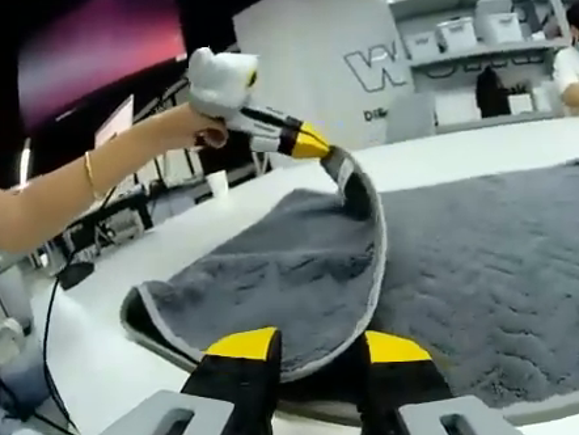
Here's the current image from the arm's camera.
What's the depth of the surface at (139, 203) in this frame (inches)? Approx. 29.4 in
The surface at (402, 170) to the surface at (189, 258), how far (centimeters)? Approx. 43.3 cm
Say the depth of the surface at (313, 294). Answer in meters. Approx. 0.182 m
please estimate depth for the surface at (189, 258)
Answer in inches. Approx. 15.3 in
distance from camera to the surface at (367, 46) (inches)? Approx. 93.2 in
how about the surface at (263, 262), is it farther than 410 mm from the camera No
